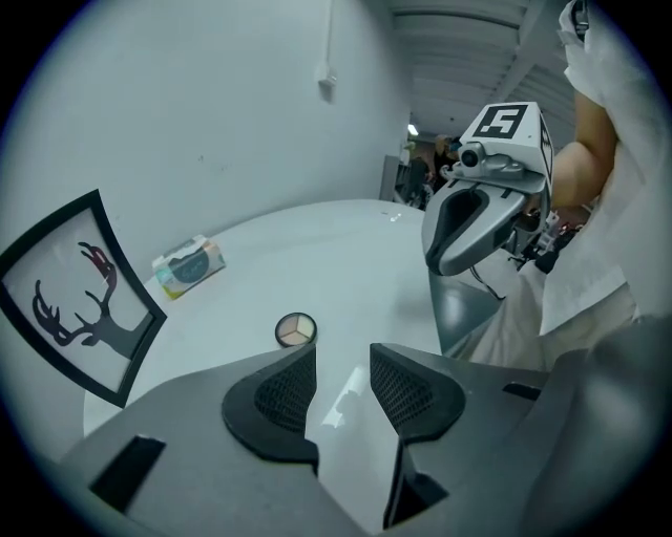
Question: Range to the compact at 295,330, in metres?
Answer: 0.174 metres from the camera.

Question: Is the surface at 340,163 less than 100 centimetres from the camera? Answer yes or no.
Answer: Yes

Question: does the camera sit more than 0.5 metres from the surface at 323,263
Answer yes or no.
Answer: No

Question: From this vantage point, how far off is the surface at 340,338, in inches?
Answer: Maybe 7.3 inches.

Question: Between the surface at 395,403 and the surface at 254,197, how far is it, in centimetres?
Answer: approx 60.1 centimetres

